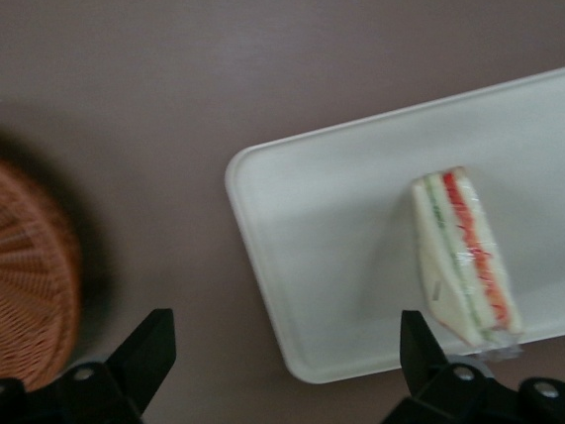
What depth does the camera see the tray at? About 374 mm from the camera.
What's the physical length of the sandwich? Around 151 mm, longest side.
